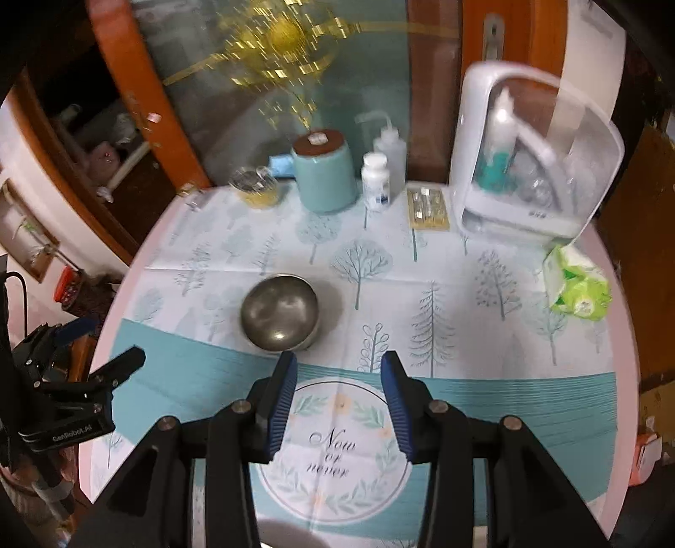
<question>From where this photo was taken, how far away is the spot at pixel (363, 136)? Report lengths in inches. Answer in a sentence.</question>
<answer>The spot at pixel (363, 136) appears at a camera distance of 17 in.</answer>
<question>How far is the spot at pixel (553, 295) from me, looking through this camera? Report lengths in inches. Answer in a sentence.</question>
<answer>The estimated depth of the spot at pixel (553, 295) from the camera is 12 in.</answer>
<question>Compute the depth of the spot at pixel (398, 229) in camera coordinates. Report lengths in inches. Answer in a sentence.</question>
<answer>Judging by eye, the spot at pixel (398, 229) is 17 in from the camera.</answer>
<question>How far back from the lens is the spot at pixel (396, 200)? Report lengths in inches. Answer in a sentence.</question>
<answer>Seen from the camera, the spot at pixel (396, 200) lies at a depth of 18 in.</answer>
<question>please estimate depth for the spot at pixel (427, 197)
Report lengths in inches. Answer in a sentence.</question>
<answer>In camera coordinates, the spot at pixel (427, 197) has a depth of 18 in.</answer>
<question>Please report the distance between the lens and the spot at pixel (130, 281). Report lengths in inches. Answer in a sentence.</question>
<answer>The range from the camera to the spot at pixel (130, 281) is 19 in.</answer>
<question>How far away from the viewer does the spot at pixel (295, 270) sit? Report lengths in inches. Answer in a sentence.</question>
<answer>The image puts the spot at pixel (295, 270) at a depth of 16 in.</answer>
